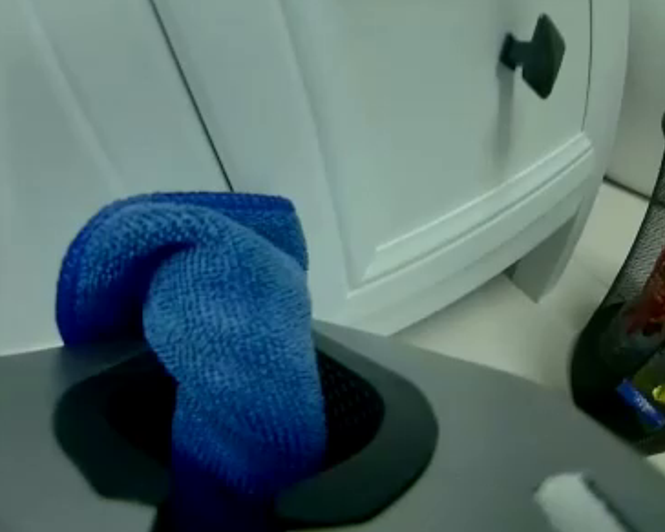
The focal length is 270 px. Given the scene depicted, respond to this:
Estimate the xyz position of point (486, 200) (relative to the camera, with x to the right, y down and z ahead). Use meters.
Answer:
(0.090, -0.033, 0.156)

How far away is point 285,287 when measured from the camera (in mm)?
69

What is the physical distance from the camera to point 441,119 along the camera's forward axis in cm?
10.6

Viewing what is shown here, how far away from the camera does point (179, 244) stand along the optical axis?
0.057 m

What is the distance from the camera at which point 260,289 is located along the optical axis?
6.4cm

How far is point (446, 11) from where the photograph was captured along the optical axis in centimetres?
7.5

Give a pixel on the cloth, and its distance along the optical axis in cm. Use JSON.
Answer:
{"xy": [211, 313], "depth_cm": 5.9}

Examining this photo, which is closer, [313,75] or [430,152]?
[313,75]

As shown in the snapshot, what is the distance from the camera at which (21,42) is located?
0.089 feet

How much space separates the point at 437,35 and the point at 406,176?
5.8 centimetres

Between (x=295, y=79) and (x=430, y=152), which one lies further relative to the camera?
(x=430, y=152)

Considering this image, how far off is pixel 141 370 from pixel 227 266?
3.6 centimetres

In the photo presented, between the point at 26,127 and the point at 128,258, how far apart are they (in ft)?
0.208

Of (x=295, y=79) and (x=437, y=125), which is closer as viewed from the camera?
(x=295, y=79)

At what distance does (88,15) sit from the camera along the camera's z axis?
0.033 m

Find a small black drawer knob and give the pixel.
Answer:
[538, 57]

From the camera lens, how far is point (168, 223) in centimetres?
5.4

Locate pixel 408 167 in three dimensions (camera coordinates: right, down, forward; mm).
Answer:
(34, -40, 115)

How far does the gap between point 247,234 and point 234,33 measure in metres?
0.058
